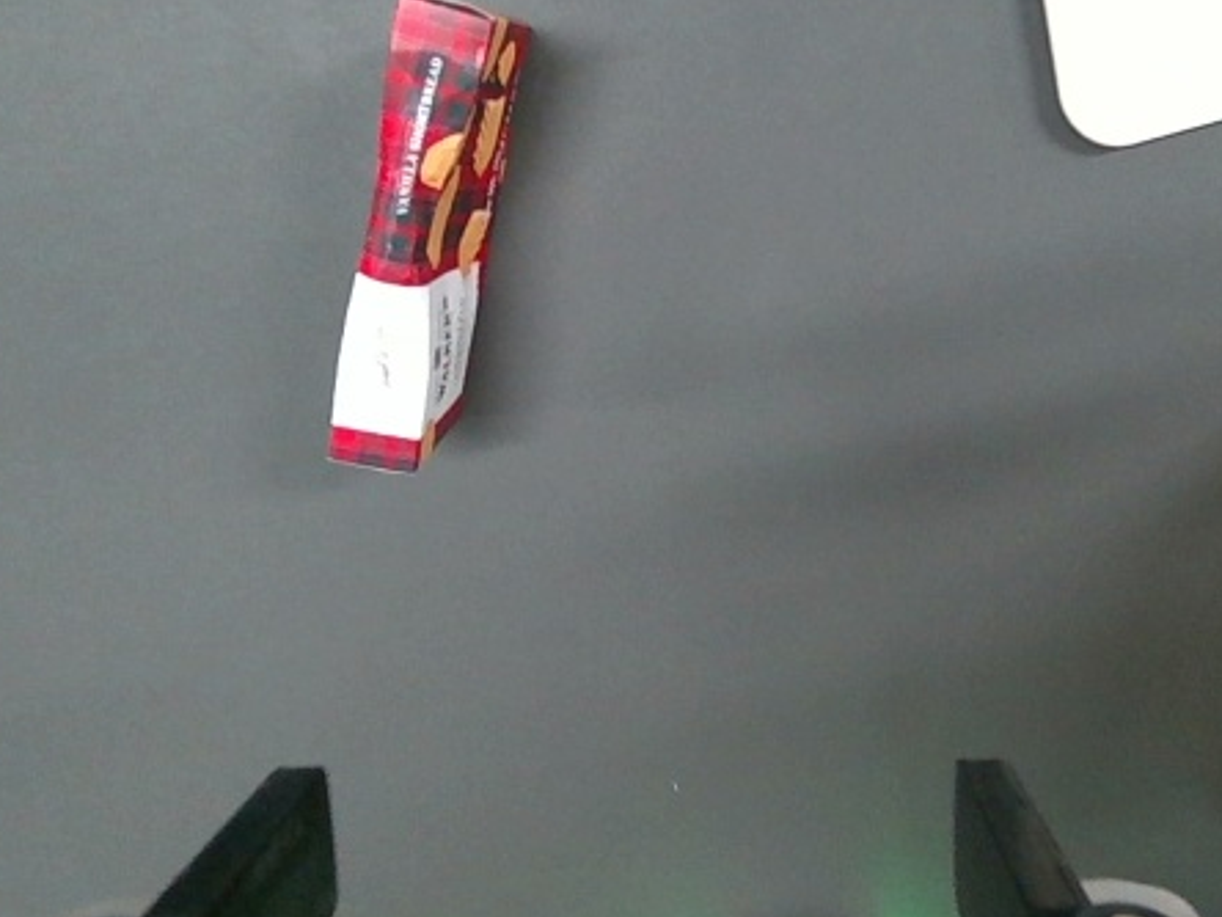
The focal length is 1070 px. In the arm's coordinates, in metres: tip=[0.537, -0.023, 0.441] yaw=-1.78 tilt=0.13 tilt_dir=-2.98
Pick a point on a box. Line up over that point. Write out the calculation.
Box: pixel (452, 70)
Going straight down, the gripper lands at: (649, 296)
Gap right in the image ≈ -0.083 m
Gap up in the image ≈ 0.115 m
Image right, in the arm's axes = (cos(yaw), sin(yaw)) = (cos(-1.78), sin(-1.78)) = (-0.208, -0.978)
Image up, in the arm's axes = (-sin(yaw), cos(yaw)) = (0.978, -0.208)
Move = gap right · image right + gap up · image up = -0.083 · (-0.208, -0.978) + 0.115 · (0.978, -0.208) = (0.130, 0.057) m
New position = tip + move = (0.537, -0.023) + (0.130, 0.057) = (0.667, 0.034) m
Length of the move = √(0.130² + 0.057²) = 0.142 m
Lined up before the move (within 0.02 m)? 0.142 ≥ 0.02, so no
